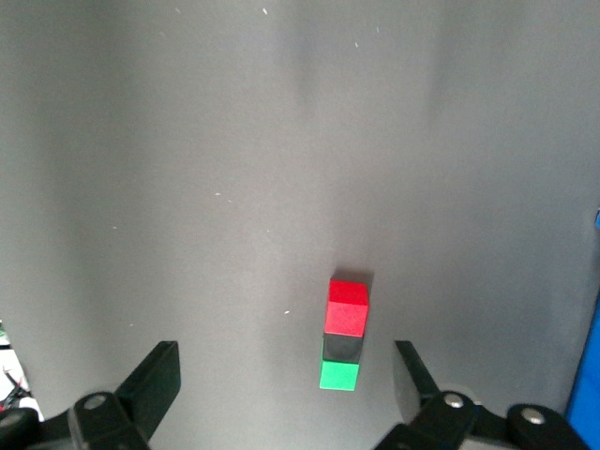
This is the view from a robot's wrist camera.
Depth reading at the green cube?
34.4 cm
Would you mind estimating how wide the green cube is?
3.4 cm
